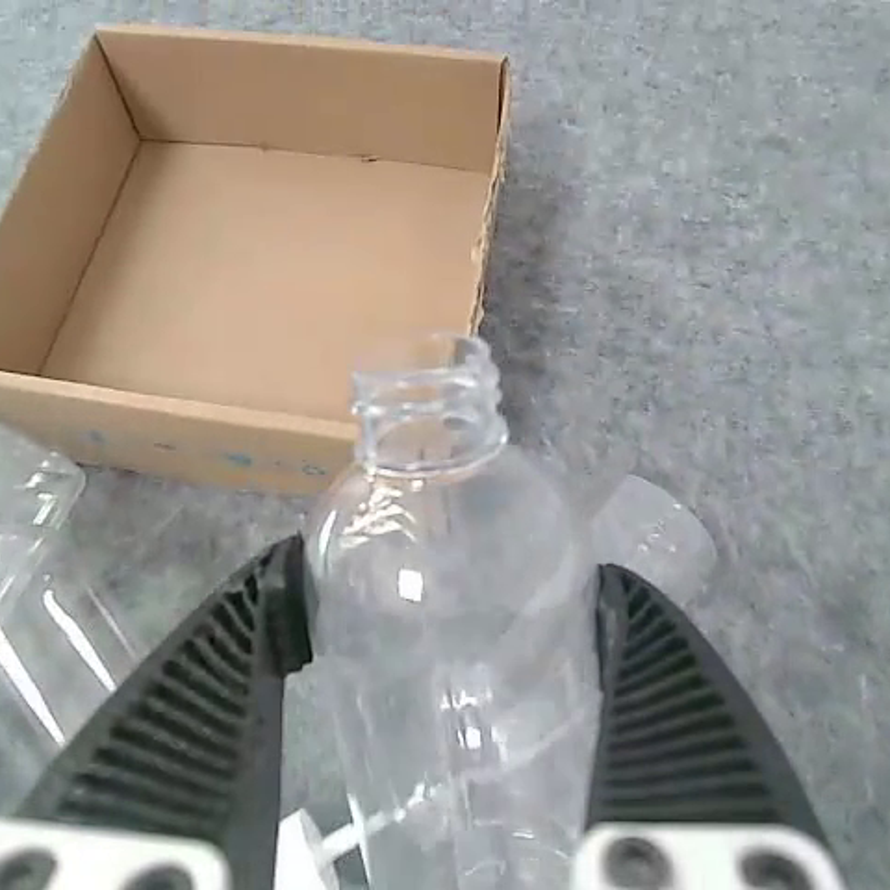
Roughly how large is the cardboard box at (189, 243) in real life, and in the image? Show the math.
Real span ≈ 20.5 cm
Edge pixels: (5, 214), (481, 290)
Apparent span = √((481 − 5)² + (290 − 214)²) = 482 px
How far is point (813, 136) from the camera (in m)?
0.435
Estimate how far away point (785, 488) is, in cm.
34.4
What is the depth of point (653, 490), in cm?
33.9
